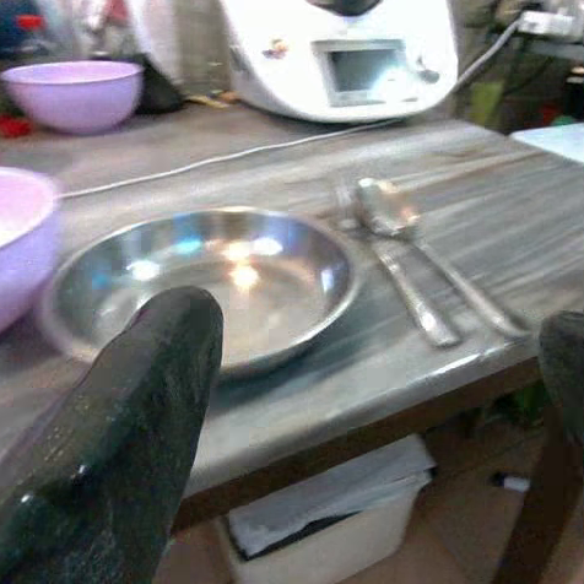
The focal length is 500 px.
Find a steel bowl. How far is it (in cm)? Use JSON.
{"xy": [280, 274], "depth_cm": 30.5}
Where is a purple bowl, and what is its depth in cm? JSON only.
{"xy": [5, 206], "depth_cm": 29.2}
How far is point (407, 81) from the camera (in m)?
0.623
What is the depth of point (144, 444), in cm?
6.3
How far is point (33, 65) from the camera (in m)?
0.600
